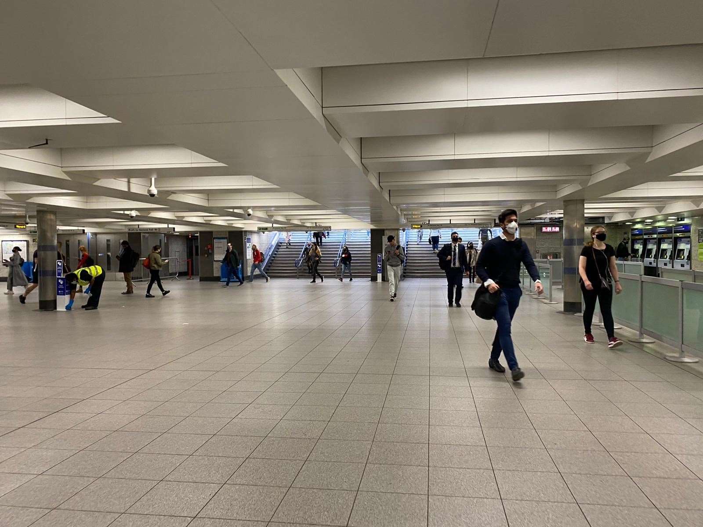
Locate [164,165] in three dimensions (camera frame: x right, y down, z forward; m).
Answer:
(-3.27, -1.72, 8.52)

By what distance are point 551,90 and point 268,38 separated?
3.01 meters

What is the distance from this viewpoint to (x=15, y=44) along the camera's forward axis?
10.5ft

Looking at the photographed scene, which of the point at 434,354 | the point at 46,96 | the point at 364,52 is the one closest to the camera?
the point at 364,52

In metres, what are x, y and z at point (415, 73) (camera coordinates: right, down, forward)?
(0.65, -1.94, 4.94)

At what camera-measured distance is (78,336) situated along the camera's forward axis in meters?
8.55

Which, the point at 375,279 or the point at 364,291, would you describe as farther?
the point at 375,279

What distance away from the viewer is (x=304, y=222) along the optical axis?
27109 mm

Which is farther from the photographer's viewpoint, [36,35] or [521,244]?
[521,244]

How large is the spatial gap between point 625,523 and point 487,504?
26.6 inches

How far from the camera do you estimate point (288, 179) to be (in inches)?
358

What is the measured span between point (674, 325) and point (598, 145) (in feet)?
9.20

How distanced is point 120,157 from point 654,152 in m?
8.74

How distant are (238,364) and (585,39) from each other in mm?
5075

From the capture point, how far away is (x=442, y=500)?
2.74m

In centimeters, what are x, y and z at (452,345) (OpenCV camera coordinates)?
(153, 125, 734)

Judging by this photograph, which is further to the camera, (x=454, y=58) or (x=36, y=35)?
(x=454, y=58)

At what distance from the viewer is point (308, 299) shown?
15.0 metres

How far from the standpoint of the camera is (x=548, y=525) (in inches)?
97.8

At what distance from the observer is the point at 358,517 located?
2.58m

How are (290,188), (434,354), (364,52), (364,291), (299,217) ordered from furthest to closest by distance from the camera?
(299,217), (364,291), (290,188), (434,354), (364,52)

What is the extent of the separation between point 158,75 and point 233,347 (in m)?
4.53

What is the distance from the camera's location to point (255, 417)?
4176mm
